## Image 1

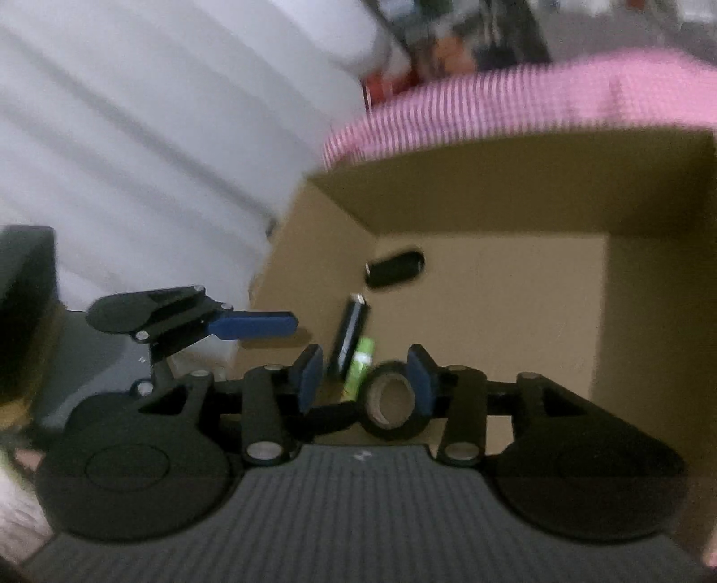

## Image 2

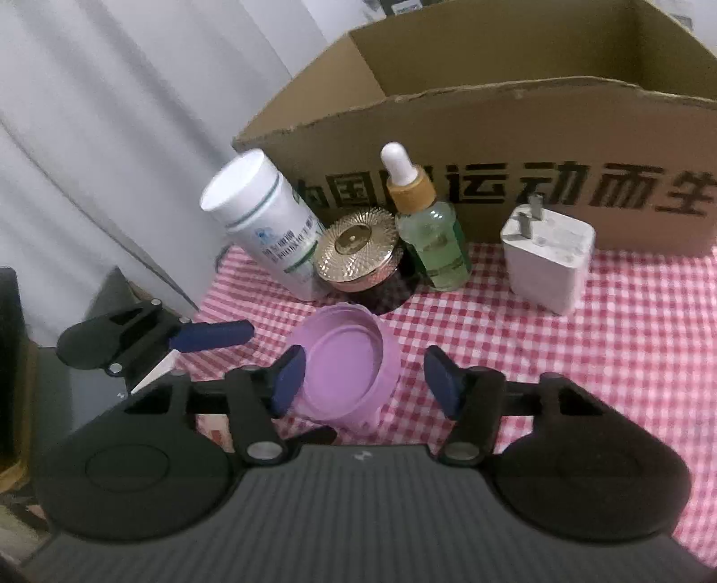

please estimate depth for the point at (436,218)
15.6 cm.
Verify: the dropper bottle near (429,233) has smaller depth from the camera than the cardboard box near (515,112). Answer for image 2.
No.
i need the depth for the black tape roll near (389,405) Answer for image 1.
26.4 cm.
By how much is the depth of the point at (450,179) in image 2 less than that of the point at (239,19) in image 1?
77.9 cm.
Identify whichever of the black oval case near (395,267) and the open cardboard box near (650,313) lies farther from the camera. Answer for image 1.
The black oval case.
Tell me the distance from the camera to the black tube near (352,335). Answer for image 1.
30.4 cm.
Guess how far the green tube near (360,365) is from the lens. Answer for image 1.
29.1 cm.
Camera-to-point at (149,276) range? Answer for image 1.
98.8 cm.
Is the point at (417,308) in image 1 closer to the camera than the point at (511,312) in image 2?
No.
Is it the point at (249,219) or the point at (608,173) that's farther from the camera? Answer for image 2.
The point at (249,219).
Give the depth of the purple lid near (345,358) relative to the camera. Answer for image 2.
16.4 cm.
